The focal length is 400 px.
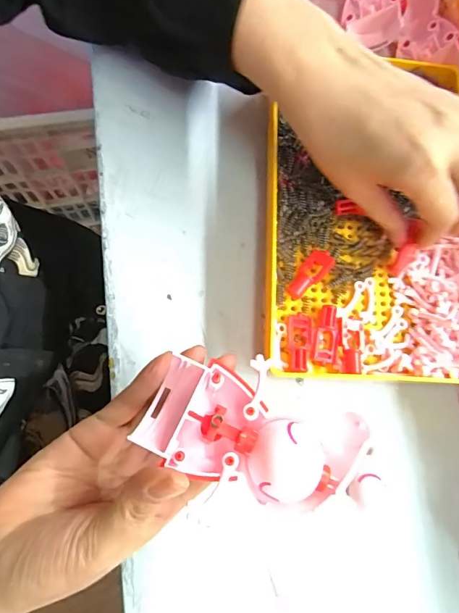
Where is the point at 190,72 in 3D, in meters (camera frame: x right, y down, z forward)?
(-0.026, -0.160, 0.269)

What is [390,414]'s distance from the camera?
0.276m

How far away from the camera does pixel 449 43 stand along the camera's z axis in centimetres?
31.1

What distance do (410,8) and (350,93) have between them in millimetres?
231

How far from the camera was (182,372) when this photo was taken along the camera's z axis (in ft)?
0.678

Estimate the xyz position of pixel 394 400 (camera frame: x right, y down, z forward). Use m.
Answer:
(0.113, 0.064, 0.277)

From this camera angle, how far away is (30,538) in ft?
0.648

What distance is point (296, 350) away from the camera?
257 mm

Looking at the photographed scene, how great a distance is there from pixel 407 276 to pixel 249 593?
0.221 metres

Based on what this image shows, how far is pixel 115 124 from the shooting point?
30.9 cm

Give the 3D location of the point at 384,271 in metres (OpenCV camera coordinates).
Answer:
(0.112, -0.026, 0.286)

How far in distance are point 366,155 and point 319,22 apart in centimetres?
7.7

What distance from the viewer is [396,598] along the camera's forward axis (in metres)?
0.248

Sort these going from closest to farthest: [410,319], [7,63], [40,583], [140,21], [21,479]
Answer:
1. [40,583]
2. [21,479]
3. [140,21]
4. [410,319]
5. [7,63]

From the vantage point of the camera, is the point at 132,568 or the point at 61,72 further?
the point at 61,72

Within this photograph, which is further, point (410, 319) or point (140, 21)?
point (410, 319)

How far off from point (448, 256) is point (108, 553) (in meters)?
0.271

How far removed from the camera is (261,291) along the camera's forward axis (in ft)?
0.936

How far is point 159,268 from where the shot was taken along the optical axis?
0.285 metres

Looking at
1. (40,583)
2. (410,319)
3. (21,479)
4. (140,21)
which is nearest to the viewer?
(40,583)

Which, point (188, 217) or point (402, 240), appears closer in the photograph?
point (402, 240)

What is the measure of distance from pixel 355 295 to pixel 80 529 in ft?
0.679

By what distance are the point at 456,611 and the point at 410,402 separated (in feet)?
0.399
